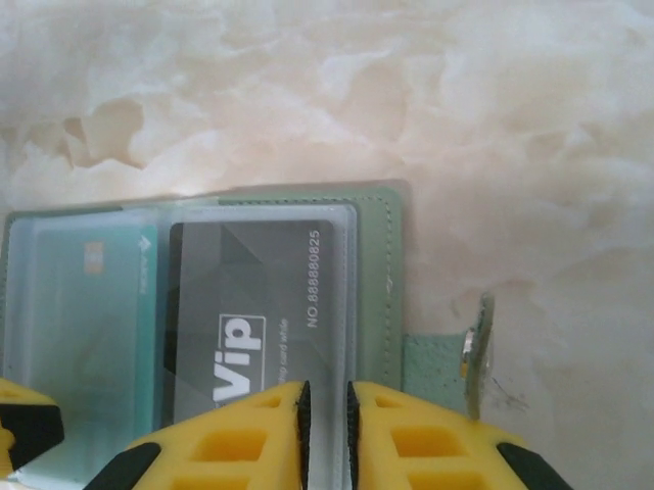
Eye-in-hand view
<question>What is the distance between the camera and the black VIP card near (x=255, y=316)?</question>
<answer>119 millimeters</answer>
<question>Find the distance between the open card holder near (x=388, y=265) and the camera.</question>
<answer>117 millimeters</answer>
<question>depth from camera for the surface at (x=445, y=144)</question>
<answer>115 millimeters</answer>
<question>How far away does the surface at (x=273, y=196) sit from the point where this was shot?</question>
<answer>130 millimeters</answer>
<question>what's the real distance the open card holder near (x=388, y=265) to the surface at (x=631, y=153)</question>
<answer>68 millimeters</answer>
<question>So how far is the surface at (x=445, y=144) from the black VIP card near (x=255, y=316)?</question>
<answer>74 millimeters</answer>
